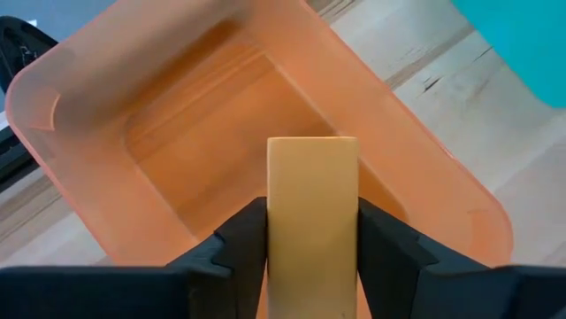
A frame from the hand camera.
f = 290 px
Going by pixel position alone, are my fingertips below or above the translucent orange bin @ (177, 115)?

below

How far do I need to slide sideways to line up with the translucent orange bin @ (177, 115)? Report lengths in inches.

3.1 in to the left

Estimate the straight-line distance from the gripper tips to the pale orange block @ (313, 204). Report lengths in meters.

0.020 m

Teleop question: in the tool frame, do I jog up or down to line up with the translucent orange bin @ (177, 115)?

up

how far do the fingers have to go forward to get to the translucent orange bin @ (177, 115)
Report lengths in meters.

0.085 m

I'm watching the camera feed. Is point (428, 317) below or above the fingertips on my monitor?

below

